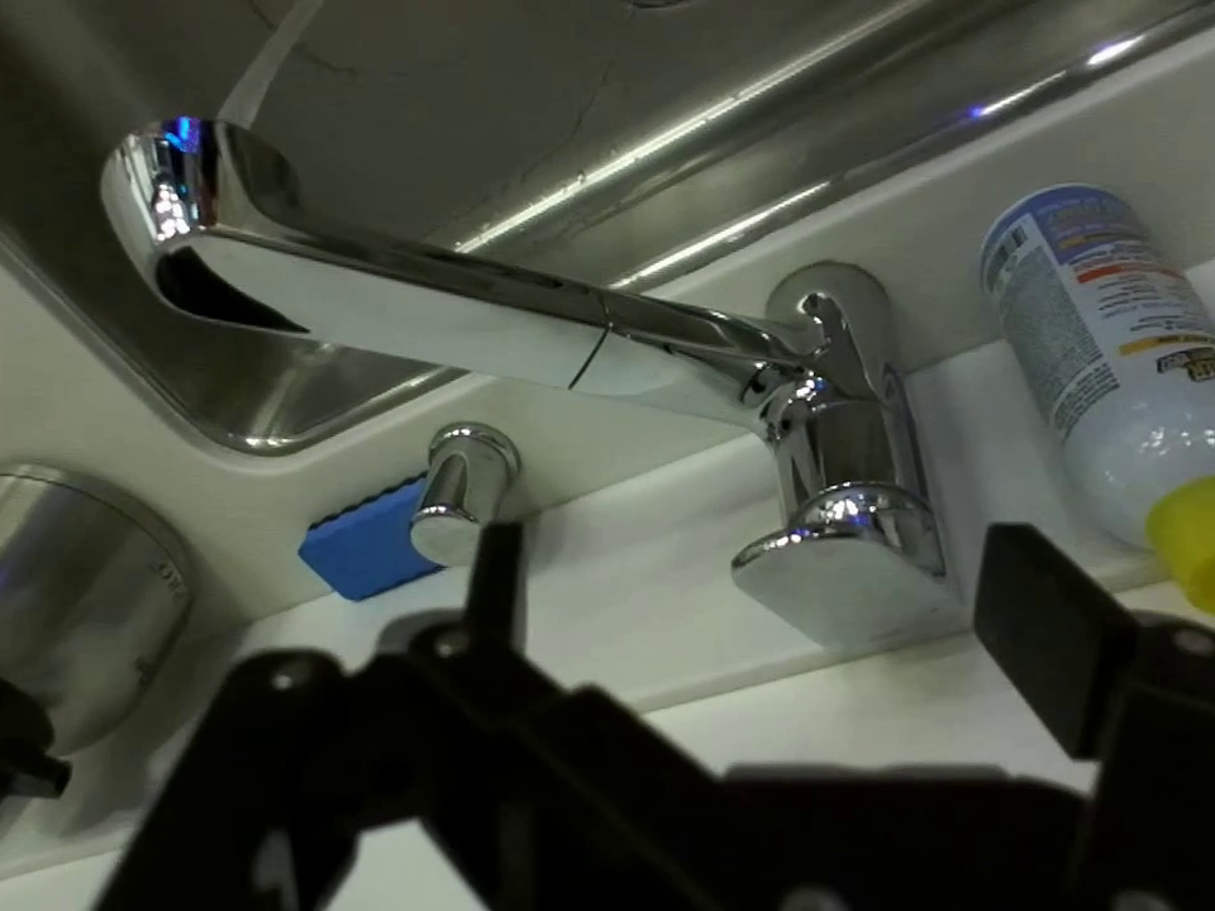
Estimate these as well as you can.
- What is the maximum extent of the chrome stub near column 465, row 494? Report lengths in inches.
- 3.2 inches
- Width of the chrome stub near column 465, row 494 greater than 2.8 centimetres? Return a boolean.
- true
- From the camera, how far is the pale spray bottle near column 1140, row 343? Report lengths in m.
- 0.306 metres
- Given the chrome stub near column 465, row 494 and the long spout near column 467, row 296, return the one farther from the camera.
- the chrome stub
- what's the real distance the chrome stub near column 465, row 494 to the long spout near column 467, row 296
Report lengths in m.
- 0.203 metres
